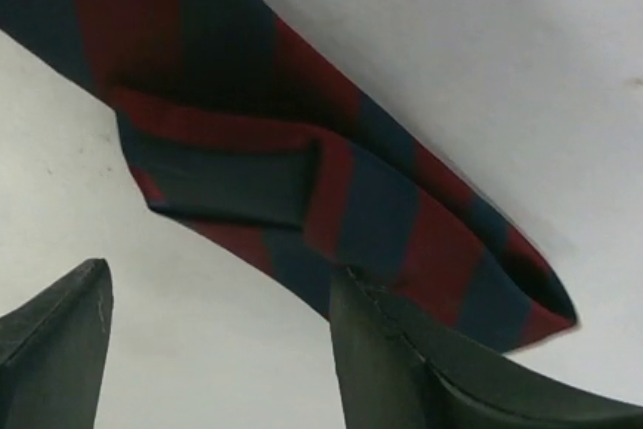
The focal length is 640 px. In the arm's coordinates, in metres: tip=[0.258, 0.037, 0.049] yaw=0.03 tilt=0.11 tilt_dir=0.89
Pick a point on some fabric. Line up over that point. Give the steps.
Fabric: at (274, 159)
Spot straight below the gripper: (213, 197)
Gap right in the image ≈ 0.014 m
Gap up in the image ≈ 0.016 m
Image right, in the arm's axes = (cos(yaw), sin(yaw)) = (cos(0.03), sin(0.03)) = (1.000, 0.030)
Image up, in the arm's axes = (-sin(yaw), cos(yaw)) = (-0.030, 1.000)
Move = gap right × image right + gap up × image up = 0.014 × (1.000, 0.030) + 0.016 × (-0.030, 1.000) = (0.014, 0.016) m
Goal = tip + move = (0.258, 0.037) + (0.014, 0.016) = (0.272, 0.053) m
Distance to move = √(0.014² + 0.016²) = 0.021 m
Already lined up (within 0.02 m)? 0.021 ≥ 0.02, so no
